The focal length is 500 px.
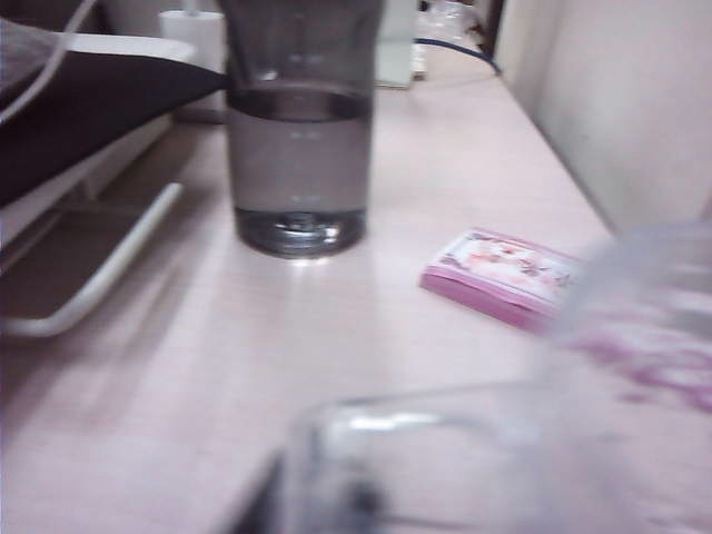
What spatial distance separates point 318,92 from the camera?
20.9 centimetres

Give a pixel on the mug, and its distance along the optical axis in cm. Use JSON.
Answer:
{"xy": [467, 455], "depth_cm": 15.3}

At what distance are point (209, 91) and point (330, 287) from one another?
0.126 meters

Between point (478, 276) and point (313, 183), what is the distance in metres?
0.086

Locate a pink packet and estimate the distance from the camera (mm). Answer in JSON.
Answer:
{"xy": [500, 273], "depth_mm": 228}

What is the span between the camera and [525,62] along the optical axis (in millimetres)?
526

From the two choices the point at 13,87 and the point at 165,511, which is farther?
the point at 13,87

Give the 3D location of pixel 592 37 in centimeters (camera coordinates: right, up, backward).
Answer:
(18.3, 18.7, -41.0)

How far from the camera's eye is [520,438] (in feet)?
0.522

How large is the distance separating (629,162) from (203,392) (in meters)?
0.301

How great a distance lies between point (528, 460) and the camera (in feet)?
0.501

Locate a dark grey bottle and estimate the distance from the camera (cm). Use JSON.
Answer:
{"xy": [298, 144], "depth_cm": 21.8}

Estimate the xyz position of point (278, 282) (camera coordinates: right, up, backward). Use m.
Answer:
(-0.040, -0.006, -0.230)

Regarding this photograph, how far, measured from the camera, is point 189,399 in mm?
172

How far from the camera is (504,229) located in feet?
0.914

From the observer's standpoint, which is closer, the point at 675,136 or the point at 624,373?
the point at 624,373

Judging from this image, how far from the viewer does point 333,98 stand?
21.2cm

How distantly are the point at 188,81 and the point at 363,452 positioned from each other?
0.688ft

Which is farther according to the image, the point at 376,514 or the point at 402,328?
the point at 402,328

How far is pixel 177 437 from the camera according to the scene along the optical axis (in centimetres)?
15.9
